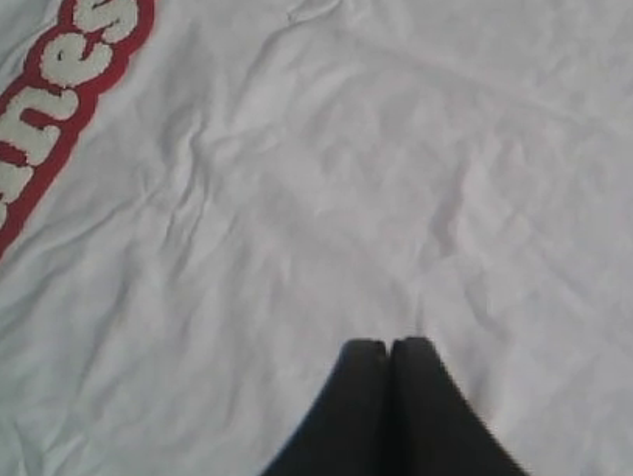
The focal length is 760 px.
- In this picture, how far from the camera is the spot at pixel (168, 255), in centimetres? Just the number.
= 42.3
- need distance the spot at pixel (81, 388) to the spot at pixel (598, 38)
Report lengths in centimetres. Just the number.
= 32.7
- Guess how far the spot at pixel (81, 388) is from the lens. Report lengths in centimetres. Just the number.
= 40.9
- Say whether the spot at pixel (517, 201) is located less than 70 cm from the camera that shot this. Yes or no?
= Yes
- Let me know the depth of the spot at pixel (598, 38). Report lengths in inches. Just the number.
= 15.8
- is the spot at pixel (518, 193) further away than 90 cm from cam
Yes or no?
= No
